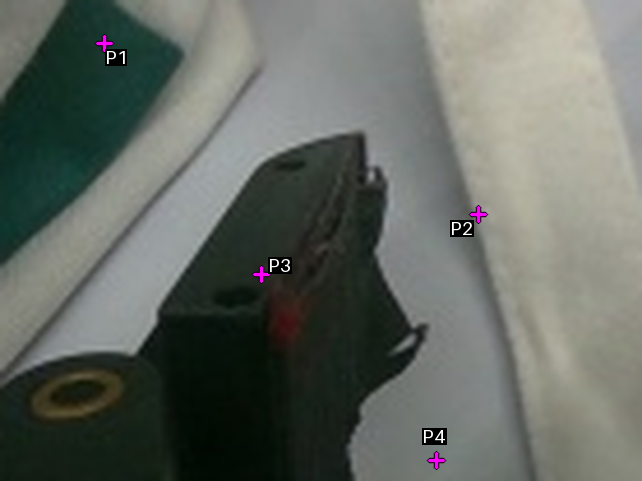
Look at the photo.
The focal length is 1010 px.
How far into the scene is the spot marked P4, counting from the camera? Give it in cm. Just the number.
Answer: 13.3
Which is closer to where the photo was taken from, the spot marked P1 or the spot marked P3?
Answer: spot marked P3
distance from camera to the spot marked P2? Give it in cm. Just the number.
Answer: 13.8
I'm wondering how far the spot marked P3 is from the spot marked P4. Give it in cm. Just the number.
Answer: 6.3
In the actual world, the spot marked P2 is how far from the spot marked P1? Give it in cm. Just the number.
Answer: 5.3
